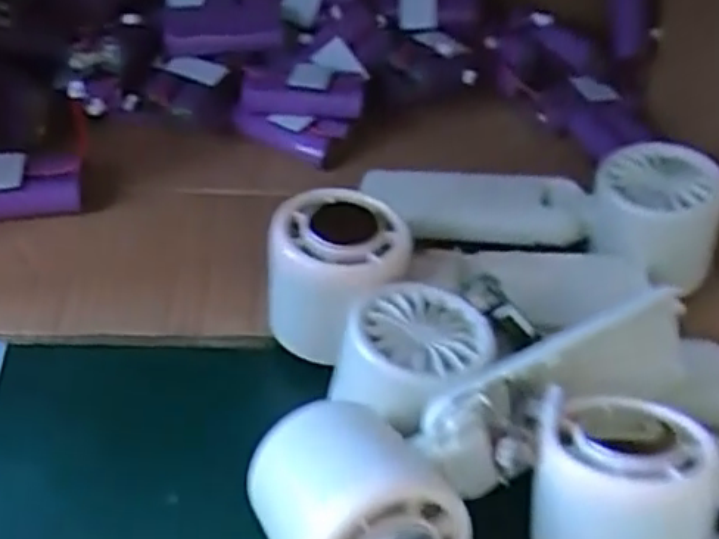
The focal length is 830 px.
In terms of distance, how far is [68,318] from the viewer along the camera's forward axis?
0.351 m

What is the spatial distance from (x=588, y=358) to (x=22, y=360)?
9.61 inches

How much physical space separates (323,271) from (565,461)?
0.112m

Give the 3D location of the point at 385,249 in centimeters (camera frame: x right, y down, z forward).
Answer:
(1.0, -0.8, 32.8)

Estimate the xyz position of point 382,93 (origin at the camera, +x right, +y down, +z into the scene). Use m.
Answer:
(0.013, -0.103, 0.483)

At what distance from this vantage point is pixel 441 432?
10.74 inches

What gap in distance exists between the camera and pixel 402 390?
11.16 inches

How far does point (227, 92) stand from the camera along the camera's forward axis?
1.487ft

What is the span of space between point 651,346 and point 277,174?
0.726ft

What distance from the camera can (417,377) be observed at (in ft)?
0.931

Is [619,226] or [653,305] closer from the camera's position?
[653,305]

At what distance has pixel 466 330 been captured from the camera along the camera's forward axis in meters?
0.306

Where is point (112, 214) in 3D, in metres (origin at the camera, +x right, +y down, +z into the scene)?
(-0.124, -0.028, 0.410)

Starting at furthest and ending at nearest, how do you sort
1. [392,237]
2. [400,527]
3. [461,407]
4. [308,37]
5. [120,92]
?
[308,37], [120,92], [392,237], [461,407], [400,527]

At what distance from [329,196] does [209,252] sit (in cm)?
8.5

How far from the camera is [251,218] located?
41.4cm

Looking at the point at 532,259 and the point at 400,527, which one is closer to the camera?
the point at 400,527

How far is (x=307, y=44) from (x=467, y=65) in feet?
0.320

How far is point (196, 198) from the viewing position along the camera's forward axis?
1.409ft

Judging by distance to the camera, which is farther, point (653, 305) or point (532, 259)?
point (532, 259)

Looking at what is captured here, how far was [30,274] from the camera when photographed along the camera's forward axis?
1.230 ft

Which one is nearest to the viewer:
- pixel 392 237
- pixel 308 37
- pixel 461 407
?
pixel 461 407

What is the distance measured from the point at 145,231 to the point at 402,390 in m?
0.184
